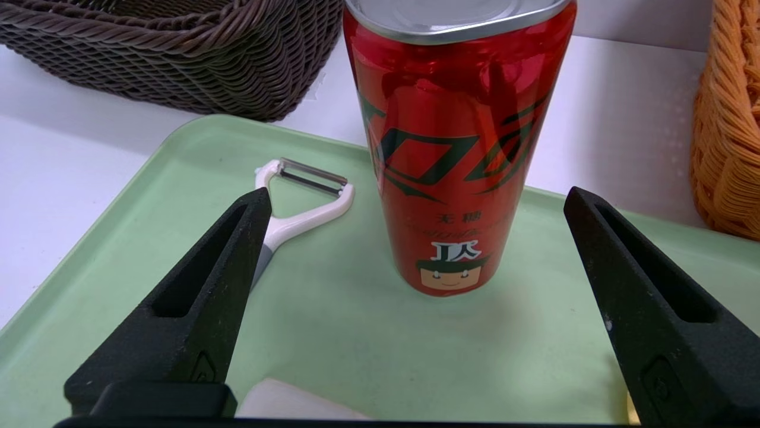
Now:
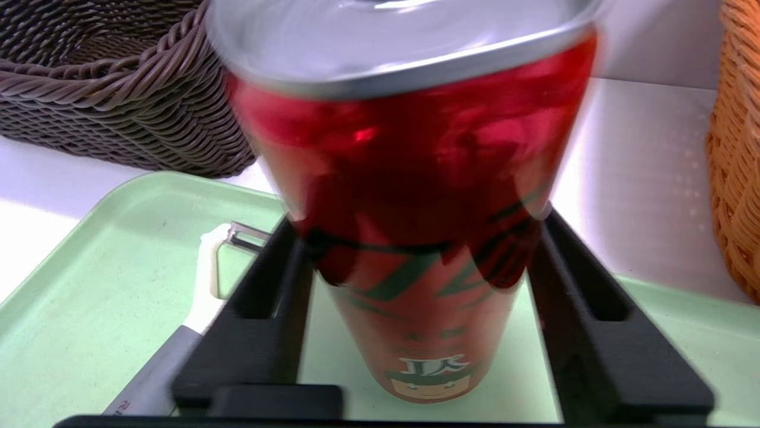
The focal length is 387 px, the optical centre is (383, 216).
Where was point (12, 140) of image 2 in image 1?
[75, 85]
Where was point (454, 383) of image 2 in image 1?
[468, 273]
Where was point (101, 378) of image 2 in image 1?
hidden
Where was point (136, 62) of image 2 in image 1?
[217, 16]
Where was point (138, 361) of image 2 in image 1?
hidden
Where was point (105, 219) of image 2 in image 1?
[170, 155]
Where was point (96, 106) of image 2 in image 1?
[185, 53]
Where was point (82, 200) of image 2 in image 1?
[144, 141]
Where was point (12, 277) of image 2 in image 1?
[97, 201]
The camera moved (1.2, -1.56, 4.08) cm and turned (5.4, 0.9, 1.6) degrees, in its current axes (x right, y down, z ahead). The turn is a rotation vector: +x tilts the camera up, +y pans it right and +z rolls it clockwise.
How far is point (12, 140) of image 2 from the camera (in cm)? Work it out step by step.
Match in image 1: (75, 85)
Lens distortion: small
Without the rotation = (75, 85) rotated by (-5.4, -0.9, -1.6) degrees = (70, 132)
Parallax in x = 70 - 12 = 58 px
Pixels from centre = 70 - 383 = -313 px
Depth = (focal length * move right - pixels from centre * move ahead) / parallax = (387 * 1.2 - (-313) * 4.08) / 58 = (464.4 - (-1277.04)) / 58 = 1741.44 / 58 = 30.0 cm
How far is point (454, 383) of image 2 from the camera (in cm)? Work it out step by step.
Match in image 1: (468, 273)
Lens distortion: small
Without the rotation = (468, 273) rotated by (-5.4, -0.9, -1.6) degrees = (465, 308)
Parallax in y = 308 - 383 = -75 px
Pixels from centre = 308 - 216 = 92 px
Depth = (focal length * move down - pixels from centre * move ahead) / parallax = (387 * (-1.56) - 92 * 4.08) / (-75) = (-603.72 - 375.36) / (-75) = -979.08 / (-75) = 13.1 cm
